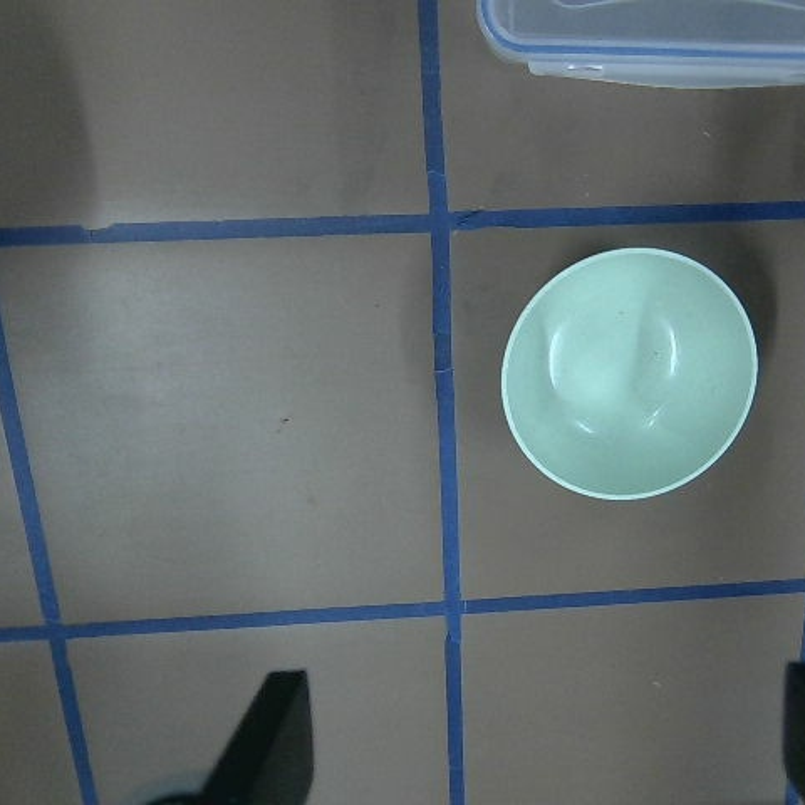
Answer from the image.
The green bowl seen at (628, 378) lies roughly 31.5 cm from the fingertips.
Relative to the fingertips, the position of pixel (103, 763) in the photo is lower.
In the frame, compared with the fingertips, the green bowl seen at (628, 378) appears higher.
